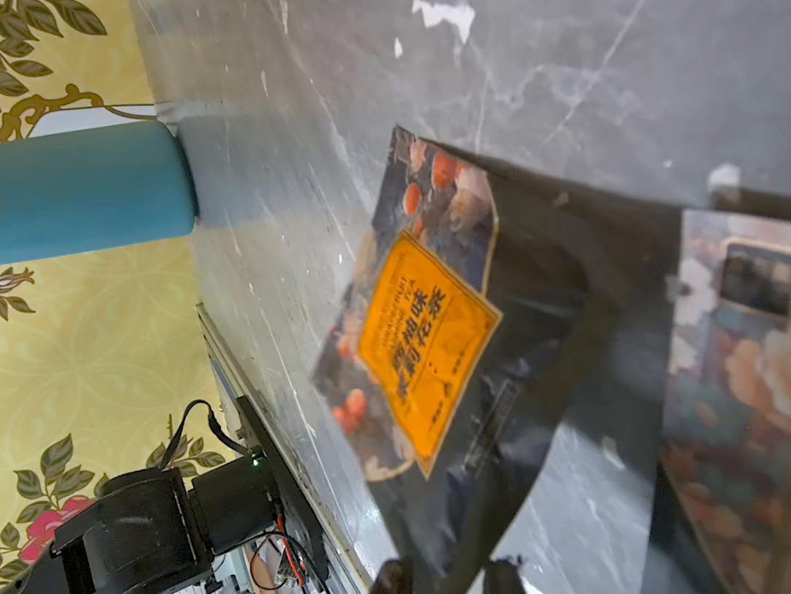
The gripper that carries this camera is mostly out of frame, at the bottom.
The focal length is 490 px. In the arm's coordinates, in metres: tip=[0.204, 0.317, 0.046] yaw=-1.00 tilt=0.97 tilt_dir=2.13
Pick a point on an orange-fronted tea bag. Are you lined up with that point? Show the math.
Orange-fronted tea bag: pixel (429, 349)
Spot straight below the gripper: (573, 497)
Offset right in the image ≈ -0.018 m
Offset up in the image ≈ 0.037 m
Image right, in the arm's axes = (cos(yaw), sin(yaw)) = (cos(-1.00), sin(-1.00)) = (0.540, -0.841)
Image up, in the arm's axes = (-sin(yaw), cos(yaw)) = (0.841, 0.540)
Move = offset right × image right + offset up × image up = -0.018 × (0.540, -0.841) + 0.037 × (0.841, 0.540) = (0.021, 0.035) m
Goal = tip + move = (0.204, 0.317) + (0.021, 0.035) = (0.225, 0.352) m
Distance to move = √(0.021² + 0.035²) = 0.041 m
Lined up (within 0.02 m)? 0.041 ≥ 0.02, so no
